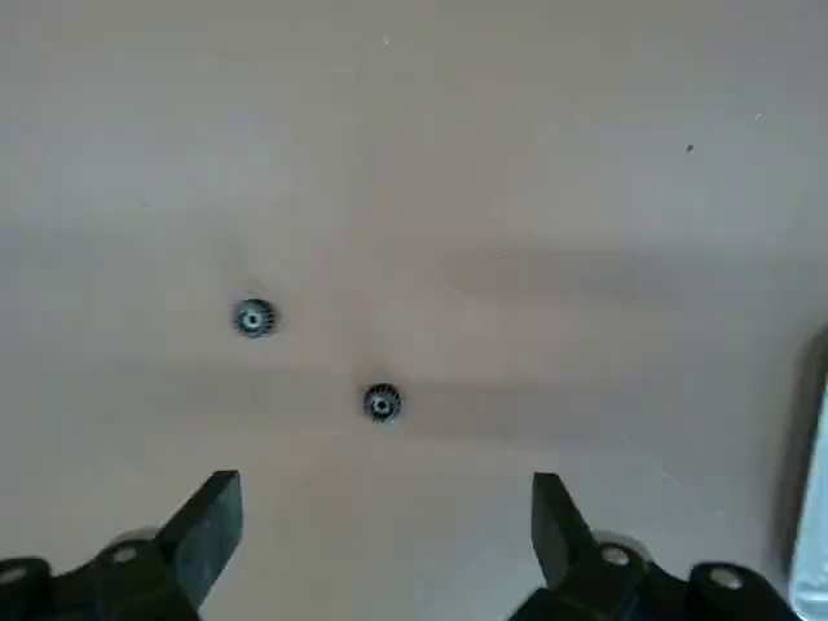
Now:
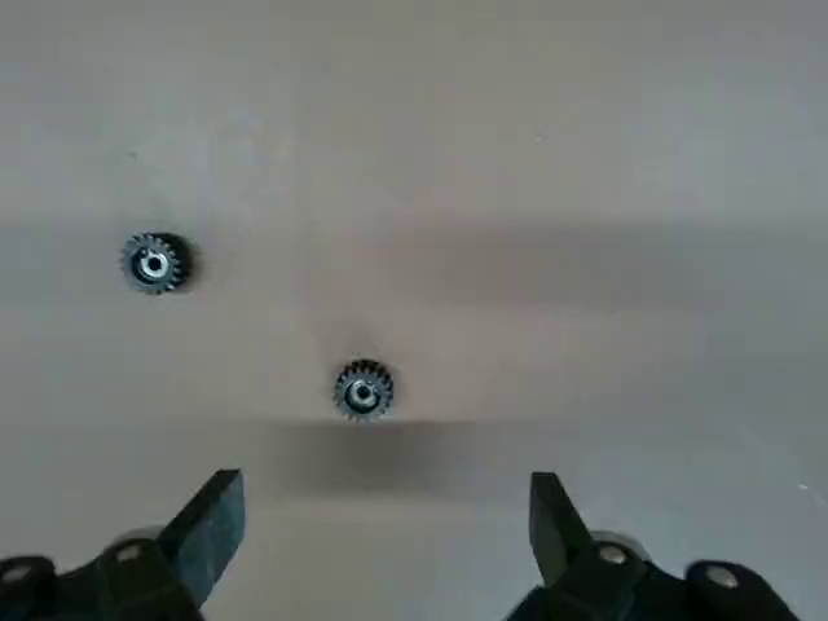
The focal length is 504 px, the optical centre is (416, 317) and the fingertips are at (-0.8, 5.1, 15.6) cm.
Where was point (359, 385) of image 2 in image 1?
[379, 400]
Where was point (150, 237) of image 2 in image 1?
[248, 302]
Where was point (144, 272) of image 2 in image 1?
[246, 324]
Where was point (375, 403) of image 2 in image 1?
[390, 411]
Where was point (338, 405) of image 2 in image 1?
[365, 413]
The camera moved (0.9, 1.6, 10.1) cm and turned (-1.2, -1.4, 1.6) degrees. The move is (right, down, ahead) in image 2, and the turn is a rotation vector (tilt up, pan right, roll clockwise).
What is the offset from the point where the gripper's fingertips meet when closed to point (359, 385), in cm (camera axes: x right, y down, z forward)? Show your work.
In image 1: (379, 400)
Lens distortion: small
Without the rotation = (379, 400) rotated by (1.2, 1.4, -1.6) degrees = (394, 390)
Shift in x = 394 - 359 = 35 px
Pixels from centre = 394 - 416 = -22 px
Depth = (focal length · move right - pixels from centre · move ahead) / shift = (504 · 0.9 - (-22) · 10.1) / 35 = (453.6 - (-222.2)) / 35 = 675.8 / 35 = 19.3 cm
Right of the camera = (x - centre x) · depth / focal length = (359 - 416) · 19.3 / 504 = -2.2 cm
Down from the camera = (y - centre y) · depth / focal length = (385 - 317) · 19.3 / 504 = 2.6 cm
From the fingertips = (right, down, depth) - fingertips = (-2.2, 2.6, 19.3) - (-0.8, 5.1, 15.6) = (-1.4, -2.5, 3.7) cm
Is that point where the fingertips would close? no
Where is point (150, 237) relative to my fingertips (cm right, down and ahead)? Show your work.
In image 1: (248, 302)
Lens distortion: small
Without the rotation = (248, 302) rotated by (1.2, 1.4, -1.6) degrees = (261, 296)
Shift in x = 261 - 150 = 111 px
Pixels from centre = 261 - 416 = -155 px
Depth = (focal length · move right - pixels from centre · move ahead) / shift = (504 · 0.9 - (-155) · 10.1) / 111 = (453.6 - (-1565.5)) / 111 = 2019.1 / 111 = 18.2 cm
Right of the camera = (x - centre x) · depth / focal length = (150 - 416) · 18.2 / 504 = -9.6 cm
Down from the camera = (y - centre y) · depth / focal length = (237 - 317) · 18.2 / 504 = -2.9 cm
From the fingertips = (right, down, depth) - fingertips = (-9.6, -2.9, 18.2) - (-0.8, 5.1, 15.6) = (-8.8, -8.0, 2.6) cm
Is that point where the fingertips would close? no
